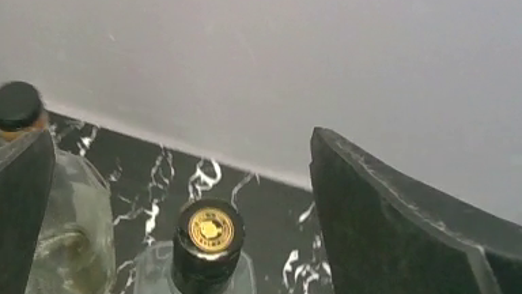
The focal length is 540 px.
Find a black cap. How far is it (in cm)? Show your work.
Pixel: (210, 229)
Edge pixels: (173, 241), (238, 257)
Span in the image = √((238 − 173)² + (257 − 241)²) = 67 px
Actual span ≈ 2.7 cm
Distance = focal length × actual span ÷ span in the image = 540 × 2.7 ÷ 67 = 21.8 cm
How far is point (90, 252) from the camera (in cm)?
37.9
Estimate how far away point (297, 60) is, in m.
0.45
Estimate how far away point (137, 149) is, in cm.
57.2
